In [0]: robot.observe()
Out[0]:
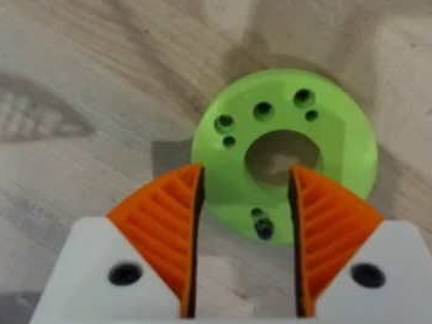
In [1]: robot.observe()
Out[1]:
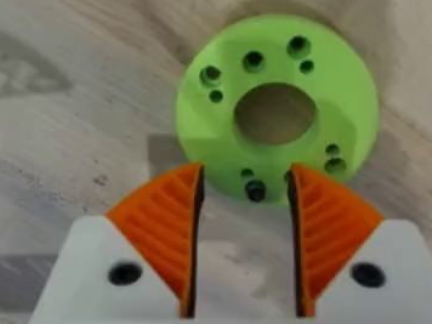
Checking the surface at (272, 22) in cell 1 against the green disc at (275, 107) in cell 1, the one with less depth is the surface at (272, 22) in cell 1.
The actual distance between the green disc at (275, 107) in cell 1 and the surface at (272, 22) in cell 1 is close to 4.4 cm.
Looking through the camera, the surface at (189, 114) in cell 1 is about 20.3 cm away.
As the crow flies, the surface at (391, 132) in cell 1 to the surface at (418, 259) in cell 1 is 9.5 cm.
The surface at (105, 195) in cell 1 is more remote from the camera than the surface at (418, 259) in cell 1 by 11.5 cm.
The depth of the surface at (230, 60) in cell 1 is 18.3 cm.
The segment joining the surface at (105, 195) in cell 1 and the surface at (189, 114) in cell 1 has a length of 6.6 cm.
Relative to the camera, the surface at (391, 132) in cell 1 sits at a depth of 20.1 cm.
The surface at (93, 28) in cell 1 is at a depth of 19.1 cm.
